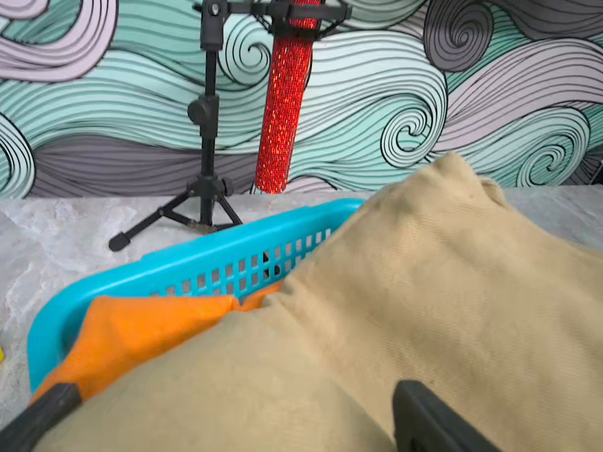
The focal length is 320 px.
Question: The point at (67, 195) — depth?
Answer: Its depth is about 42.2 cm.

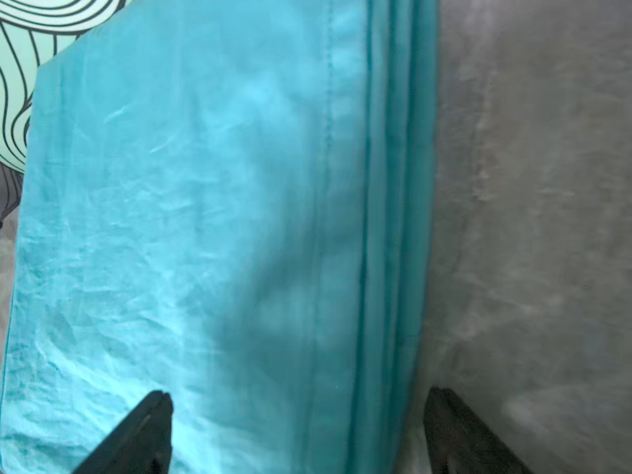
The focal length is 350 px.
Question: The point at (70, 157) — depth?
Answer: Its depth is about 19.3 cm.

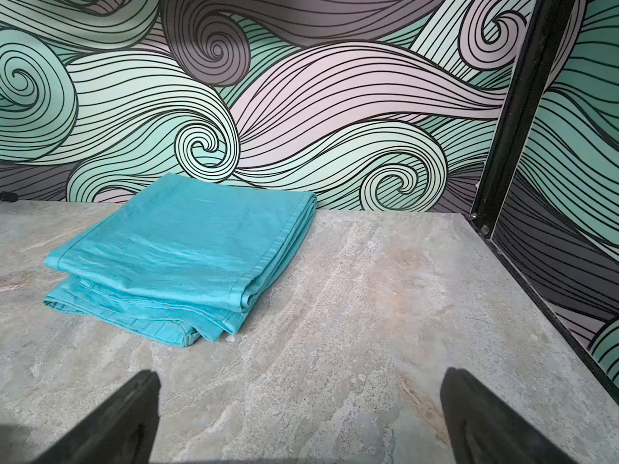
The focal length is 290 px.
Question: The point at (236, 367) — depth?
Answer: Its depth is about 24.8 cm.

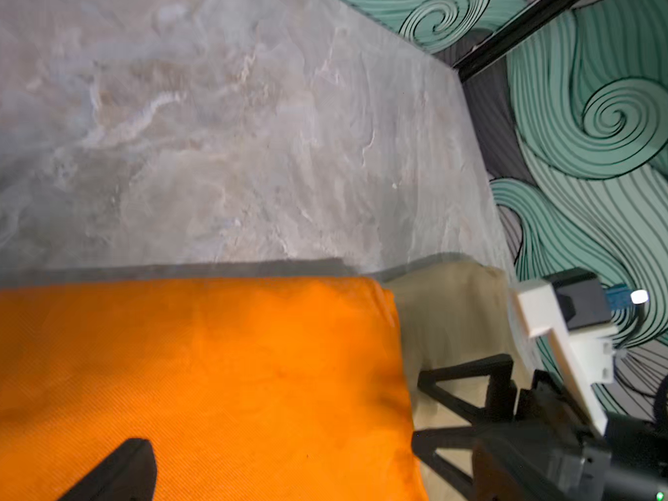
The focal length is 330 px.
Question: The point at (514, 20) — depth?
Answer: Its depth is about 64.9 cm.

